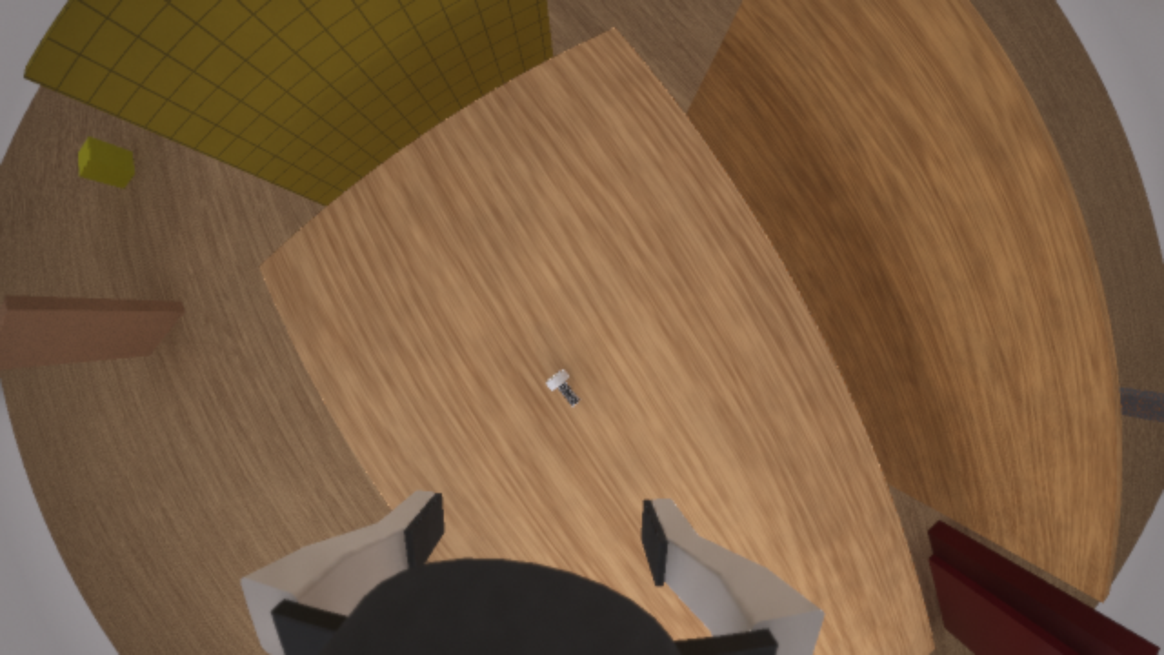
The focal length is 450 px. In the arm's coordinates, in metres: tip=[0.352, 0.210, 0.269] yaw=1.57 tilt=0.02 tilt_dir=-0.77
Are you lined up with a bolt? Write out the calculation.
Bolt: at (562, 386)
Where the gripper would land: (570, 381)
Gap right in the image ~ -0.007 m
Gap up in the image ~ -0.003 m
Image right, in the arm's axes = (cos(yaw), sin(yaw)) = (cos(1.57), sin(1.57)) = (0.001, 1.000)
Image up, in the arm's axes = (-sin(yaw), cos(yaw)) = (-1.000, 0.001)
Move = gap right * image right + gap up * image up = -0.007 * (0.001, 1.000) + (-0.003) * (-1.000, 0.001) = (0.003, -0.007) m
Goal = tip + move = (0.352, 0.210) + (0.003, -0.007) = (0.355, 0.203) m
Length of the move = sqrt(0.003**2 + (-0.007)**2) = 0.008 m
Lined up (within 0.02 m)? 0.008 < 0.02, so yes
